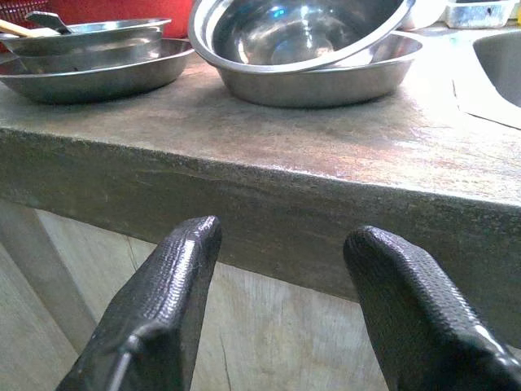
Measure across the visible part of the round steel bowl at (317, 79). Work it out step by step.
True span ≈ 12.3 cm
Edges: (237, 96), (414, 59)
Apparent span = √((414 - 237)² + (96 - 59)²) = 181 px
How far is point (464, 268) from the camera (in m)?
0.14
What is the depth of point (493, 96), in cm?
22.6
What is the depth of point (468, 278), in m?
0.14
